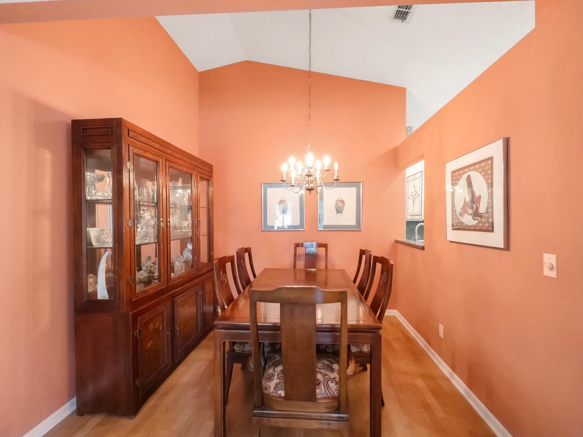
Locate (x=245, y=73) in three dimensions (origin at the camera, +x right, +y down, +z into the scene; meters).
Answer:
(-0.65, -2.06, 3.81)

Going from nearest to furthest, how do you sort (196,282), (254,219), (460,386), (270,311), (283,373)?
(283,373) < (270,311) < (460,386) < (196,282) < (254,219)

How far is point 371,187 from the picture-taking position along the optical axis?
12.1 ft

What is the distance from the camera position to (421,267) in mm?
2911

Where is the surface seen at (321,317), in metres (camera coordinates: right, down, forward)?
(0.18, 0.60, 1.62)

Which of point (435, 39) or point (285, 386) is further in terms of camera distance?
point (435, 39)

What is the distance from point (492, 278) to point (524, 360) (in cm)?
49

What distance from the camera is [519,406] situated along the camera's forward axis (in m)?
1.51

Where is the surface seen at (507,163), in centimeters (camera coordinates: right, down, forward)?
(132, -34, 161)

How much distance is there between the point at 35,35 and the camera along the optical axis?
68.1 inches

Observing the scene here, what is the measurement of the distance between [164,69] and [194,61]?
744 millimetres

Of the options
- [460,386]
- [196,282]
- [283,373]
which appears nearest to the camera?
[283,373]

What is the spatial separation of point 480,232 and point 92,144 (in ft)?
9.09

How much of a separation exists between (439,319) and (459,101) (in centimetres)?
192

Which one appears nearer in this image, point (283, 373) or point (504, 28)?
point (283, 373)

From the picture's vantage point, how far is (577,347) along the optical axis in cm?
118

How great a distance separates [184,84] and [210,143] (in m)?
0.80

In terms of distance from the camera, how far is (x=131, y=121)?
258cm

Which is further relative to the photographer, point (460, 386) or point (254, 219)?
point (254, 219)

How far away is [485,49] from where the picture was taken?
2.27 meters

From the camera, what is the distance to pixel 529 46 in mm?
1429

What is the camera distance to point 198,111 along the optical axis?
12.8ft

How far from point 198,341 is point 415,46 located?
377 centimetres
